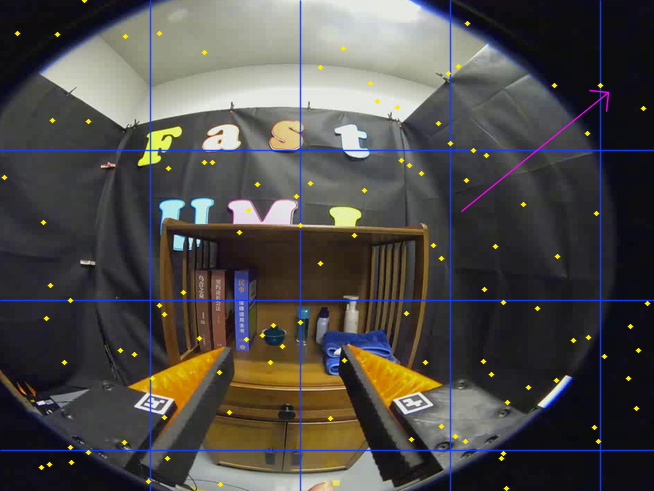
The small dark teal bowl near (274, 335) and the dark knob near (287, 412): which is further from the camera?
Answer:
When the small dark teal bowl near (274, 335) and the dark knob near (287, 412) are compared by camera distance, the farther is the small dark teal bowl.
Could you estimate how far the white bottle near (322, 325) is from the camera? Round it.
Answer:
From where the picture was taken, the white bottle near (322, 325) is about 65 cm away.
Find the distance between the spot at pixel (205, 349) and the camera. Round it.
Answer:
The range from the camera to the spot at pixel (205, 349) is 50 cm.
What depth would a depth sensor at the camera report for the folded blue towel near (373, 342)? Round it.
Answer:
The folded blue towel near (373, 342) has a depth from the camera of 51 cm.
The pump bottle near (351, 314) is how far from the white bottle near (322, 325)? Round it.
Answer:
Measured in 3D, the distance from the white bottle near (322, 325) to the pump bottle near (351, 314) is 9 cm.
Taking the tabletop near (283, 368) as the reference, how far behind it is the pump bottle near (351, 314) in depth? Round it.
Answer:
From the viewpoint, the pump bottle near (351, 314) is farther than the tabletop near (283, 368) by approximately 20 cm.
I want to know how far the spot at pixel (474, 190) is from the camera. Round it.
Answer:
The spot at pixel (474, 190) is at a depth of 86 cm.
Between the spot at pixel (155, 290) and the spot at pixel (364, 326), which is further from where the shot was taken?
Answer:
Seen from the camera, of the spot at pixel (364, 326) and the spot at pixel (155, 290) the further one is the spot at pixel (155, 290).
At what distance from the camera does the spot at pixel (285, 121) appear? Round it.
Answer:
The spot at pixel (285, 121) lies at roughly 129 cm from the camera.
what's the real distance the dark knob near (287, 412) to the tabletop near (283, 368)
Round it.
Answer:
The Euclidean distance from the dark knob near (287, 412) to the tabletop near (283, 368) measures 14 cm.
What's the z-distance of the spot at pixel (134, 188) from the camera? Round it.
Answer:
The camera sees the spot at pixel (134, 188) at a depth of 96 cm.
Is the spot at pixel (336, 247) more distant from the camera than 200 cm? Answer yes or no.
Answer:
no
